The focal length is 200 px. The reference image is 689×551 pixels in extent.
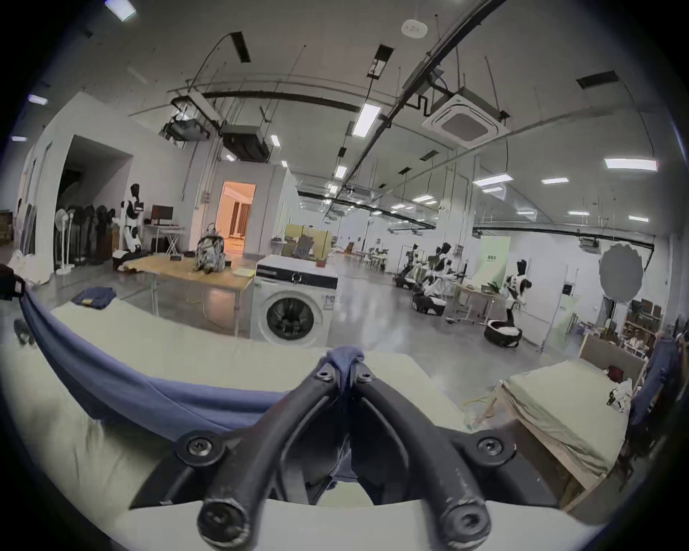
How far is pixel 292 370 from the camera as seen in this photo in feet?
2.390

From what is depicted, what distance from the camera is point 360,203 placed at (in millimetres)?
7649

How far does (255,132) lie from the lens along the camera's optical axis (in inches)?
153.05

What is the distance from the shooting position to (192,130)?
3394 mm

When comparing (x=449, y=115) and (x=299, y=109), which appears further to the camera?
(x=299, y=109)

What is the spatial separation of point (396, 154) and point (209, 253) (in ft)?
27.052

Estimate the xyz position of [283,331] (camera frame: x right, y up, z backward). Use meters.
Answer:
(-0.461, -0.425, -1.458)

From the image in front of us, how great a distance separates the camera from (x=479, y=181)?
160.83 inches

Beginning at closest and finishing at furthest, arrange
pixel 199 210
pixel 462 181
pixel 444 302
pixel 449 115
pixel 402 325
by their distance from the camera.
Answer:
pixel 449 115, pixel 402 325, pixel 444 302, pixel 199 210, pixel 462 181

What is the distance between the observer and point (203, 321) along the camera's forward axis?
1.859 meters

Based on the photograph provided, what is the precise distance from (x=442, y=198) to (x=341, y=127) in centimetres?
431.6

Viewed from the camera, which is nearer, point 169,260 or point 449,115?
point 169,260

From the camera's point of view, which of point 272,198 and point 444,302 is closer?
point 444,302

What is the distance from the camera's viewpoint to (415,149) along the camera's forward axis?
6.355 meters

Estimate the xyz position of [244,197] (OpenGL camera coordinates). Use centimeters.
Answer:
(-323.7, 254.1, -582.7)

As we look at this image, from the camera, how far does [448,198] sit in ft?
19.617

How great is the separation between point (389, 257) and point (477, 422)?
6.692 meters

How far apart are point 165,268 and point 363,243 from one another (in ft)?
23.108

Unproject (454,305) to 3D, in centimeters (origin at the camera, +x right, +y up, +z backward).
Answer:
(308.6, -83.0, -518.4)

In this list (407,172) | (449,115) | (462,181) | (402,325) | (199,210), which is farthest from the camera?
(407,172)

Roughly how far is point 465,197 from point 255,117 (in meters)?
7.718

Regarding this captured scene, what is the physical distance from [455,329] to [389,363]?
316.6cm

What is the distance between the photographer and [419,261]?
658.9 cm
